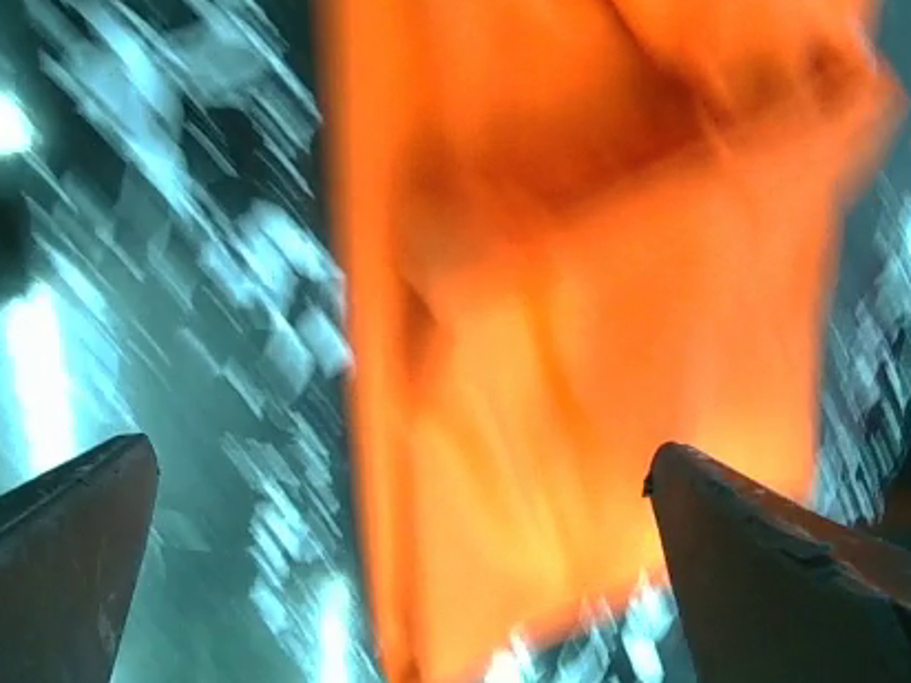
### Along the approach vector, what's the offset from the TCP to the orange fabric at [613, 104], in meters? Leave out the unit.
0.125

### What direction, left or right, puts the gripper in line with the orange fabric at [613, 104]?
right

